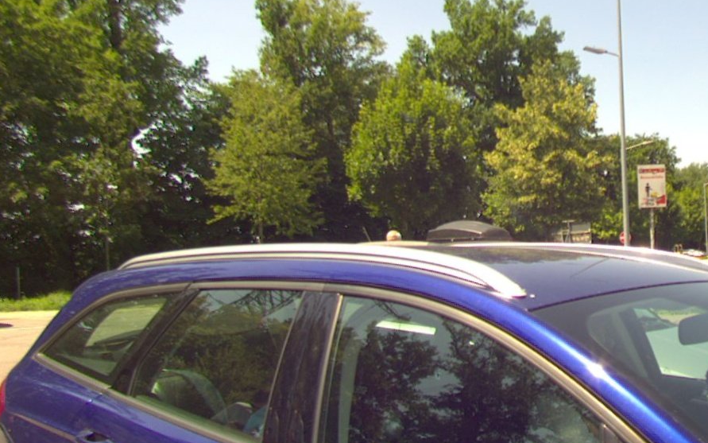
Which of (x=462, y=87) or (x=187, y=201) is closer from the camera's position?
(x=187, y=201)

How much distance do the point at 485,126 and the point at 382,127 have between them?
111ft

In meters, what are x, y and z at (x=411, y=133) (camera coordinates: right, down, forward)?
(2.61, -3.77, 35.00)

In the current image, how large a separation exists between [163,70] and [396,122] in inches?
459

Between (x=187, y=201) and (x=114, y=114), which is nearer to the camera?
(x=114, y=114)

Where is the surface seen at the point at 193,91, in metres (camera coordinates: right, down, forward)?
(-8.25, -6.75, 45.13)

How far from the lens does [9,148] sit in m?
30.8

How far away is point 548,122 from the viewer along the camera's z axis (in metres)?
23.5

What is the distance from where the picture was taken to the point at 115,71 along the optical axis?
34.3 m

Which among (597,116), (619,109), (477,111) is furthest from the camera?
(477,111)

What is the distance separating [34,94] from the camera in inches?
1244

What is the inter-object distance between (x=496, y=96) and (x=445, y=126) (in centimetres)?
3686

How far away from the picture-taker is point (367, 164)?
35210 mm

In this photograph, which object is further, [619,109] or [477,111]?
[477,111]

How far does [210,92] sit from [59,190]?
63.7 ft

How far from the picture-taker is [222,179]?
1344 inches

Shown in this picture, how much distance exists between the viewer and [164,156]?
133ft

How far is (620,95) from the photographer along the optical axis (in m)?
26.0

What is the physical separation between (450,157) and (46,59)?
16035 millimetres

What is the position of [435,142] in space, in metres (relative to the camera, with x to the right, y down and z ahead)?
(3.69, -3.38, 35.14)

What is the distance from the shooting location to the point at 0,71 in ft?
91.3

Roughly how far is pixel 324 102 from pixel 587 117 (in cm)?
2439

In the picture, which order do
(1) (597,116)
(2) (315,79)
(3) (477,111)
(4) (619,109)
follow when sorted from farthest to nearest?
(3) (477,111) > (2) (315,79) > (4) (619,109) > (1) (597,116)
